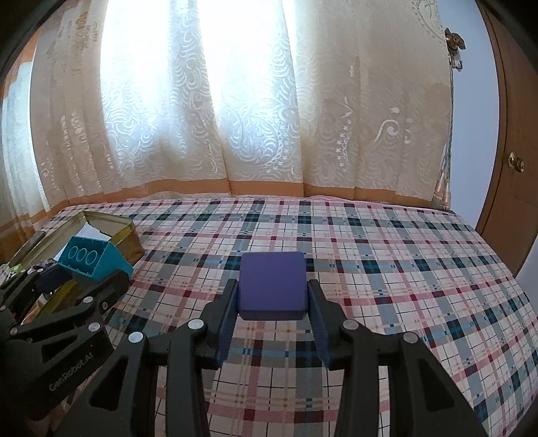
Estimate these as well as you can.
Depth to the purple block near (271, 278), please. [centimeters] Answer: 11.4 centimeters
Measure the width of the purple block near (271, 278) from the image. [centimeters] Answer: 3.8 centimeters
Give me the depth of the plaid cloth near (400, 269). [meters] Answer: 0.222 meters
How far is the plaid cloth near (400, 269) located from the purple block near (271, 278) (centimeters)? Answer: 19.8 centimeters
